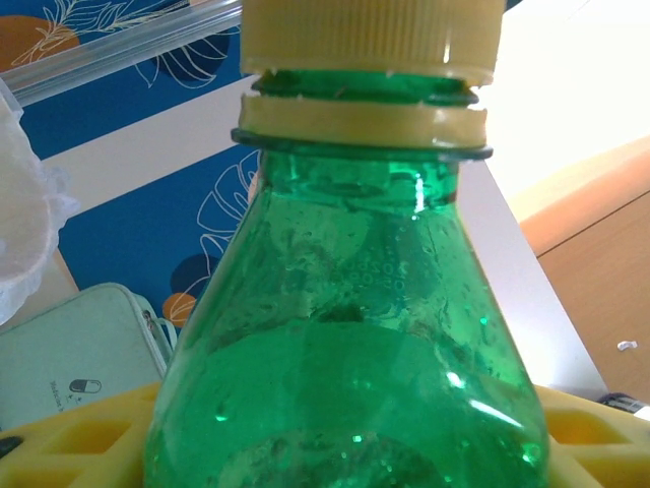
[request] From the camera, how far is pixel (x=211, y=186)?
A. 727 mm
B. 1343 mm
[reply] A
[request] the green bottle at (x=345, y=334) vs pixel (x=93, y=384), which is further away
A. pixel (x=93, y=384)
B. the green bottle at (x=345, y=334)
[reply] A
[request] Please compute the straight-line distance between pixel (x=211, y=186) and the green bottle at (x=345, y=334).
A. 712 mm
B. 174 mm
C. 1438 mm
D. 352 mm
[reply] A
[request] Pixel (x=257, y=133) further away than pixel (x=17, y=256)?
A. No
B. Yes
[reply] A
[request] 200 mm: is pixel (x=27, y=206) farther than that from the camera?
A. Yes
B. No
[reply] A
[request] Depth to pixel (x=414, y=220), please.
A. 31 mm
B. 129 mm
C. 63 mm
D. 15 mm
[reply] C
